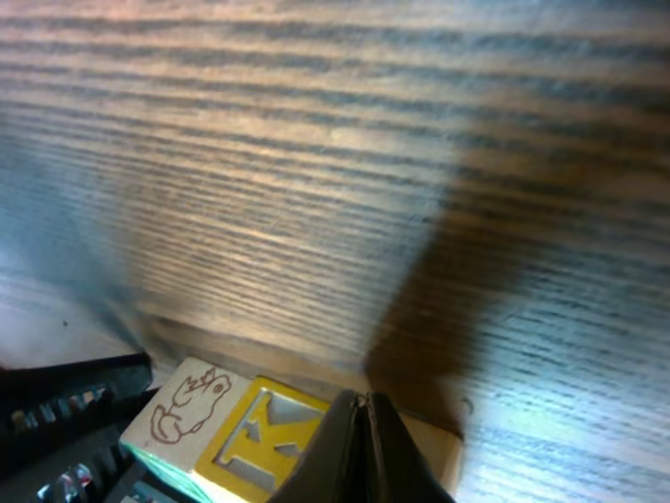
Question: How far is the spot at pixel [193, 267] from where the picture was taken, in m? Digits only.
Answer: 0.107

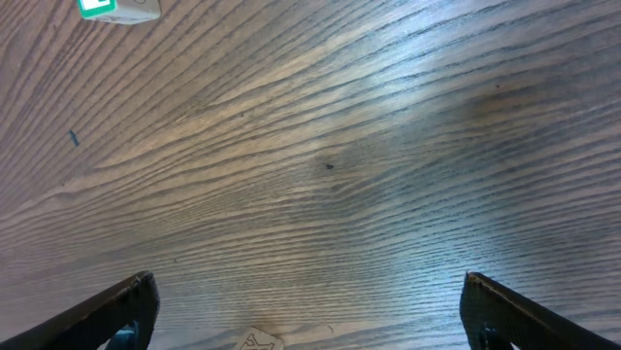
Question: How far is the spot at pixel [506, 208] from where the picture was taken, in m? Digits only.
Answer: 0.148

